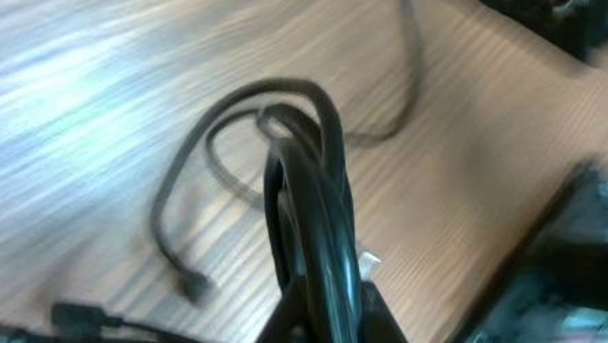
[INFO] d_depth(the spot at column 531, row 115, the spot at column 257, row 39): 117 mm
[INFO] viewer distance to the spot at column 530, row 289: 369 mm
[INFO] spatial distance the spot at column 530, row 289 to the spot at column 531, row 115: 175 mm
